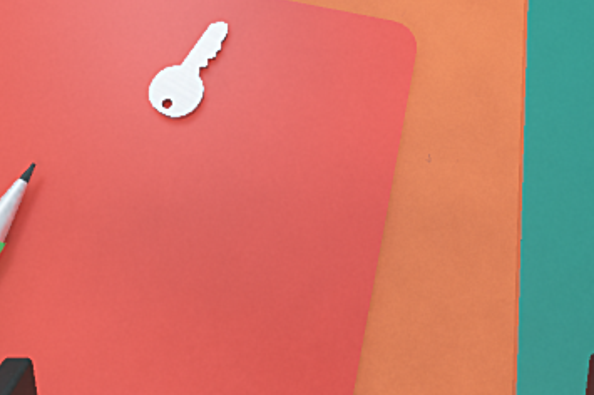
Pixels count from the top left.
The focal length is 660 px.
To center the key on the gripper's axis, what sideways and vertical motion is required?
Left: 43 millimeters and up: 31 millimeters
what's the forward distance to the key from the fingertips along the approach axis
About 136 millimeters
